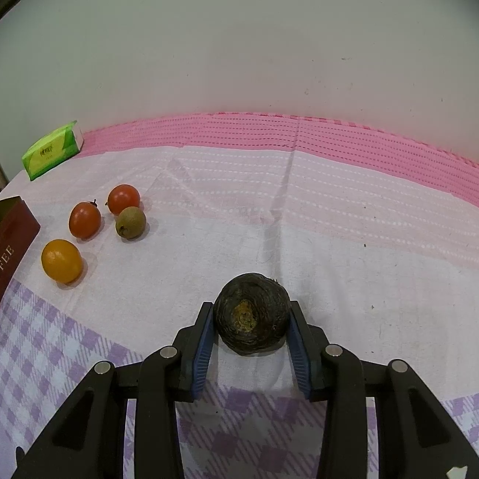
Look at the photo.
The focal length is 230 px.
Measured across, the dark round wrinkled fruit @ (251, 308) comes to 1.5 in.
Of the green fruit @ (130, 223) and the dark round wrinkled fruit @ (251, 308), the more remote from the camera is the green fruit.
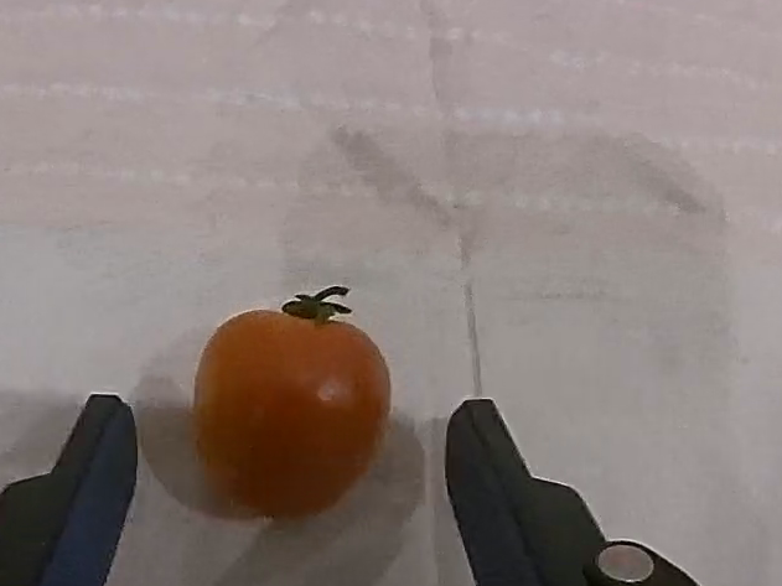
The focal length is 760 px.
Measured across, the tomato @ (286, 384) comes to 1.2 in.
